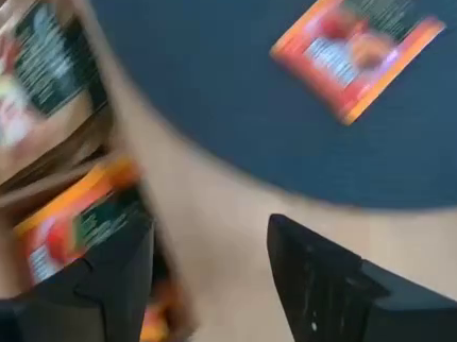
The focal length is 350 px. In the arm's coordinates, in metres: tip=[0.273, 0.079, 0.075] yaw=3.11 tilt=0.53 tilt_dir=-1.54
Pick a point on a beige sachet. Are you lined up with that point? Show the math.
Beige sachet: at (29, 83)
Going straight down, the gripper lands at: (207, 235)
Offset right in the picture ≈ -0.075 m
Offset up in the picture ≈ 0.062 m
Picture right, in the arm's axes = (cos(yaw), sin(yaw)) = (cos(3.11), sin(3.11)) = (-1.000, 0.032)
Picture up, in the arm's axes = (-sin(yaw), cos(yaw)) = (-0.032, -1.000)
Move = offset right × picture right + offset up × picture up = -0.075 × (-1.000, 0.032) + 0.062 × (-0.032, -1.000) = (0.073, -0.064) m
Target = tip + move = (0.273, 0.079) + (0.073, -0.064) = (0.346, 0.015) m
Length of the move = √(0.073² + (-0.064)²) = 0.097 m
Lined up (within 0.02 m)? 0.097 ≥ 0.02, so no
